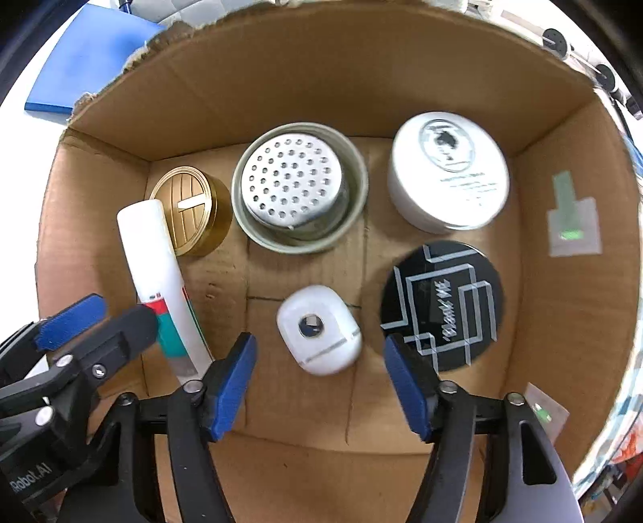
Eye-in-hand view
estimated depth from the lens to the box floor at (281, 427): 16.4 cm.
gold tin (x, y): (189, 209)
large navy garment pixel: Not in frame.
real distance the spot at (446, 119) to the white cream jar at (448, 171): 2.9 cm.
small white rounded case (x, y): (319, 340)
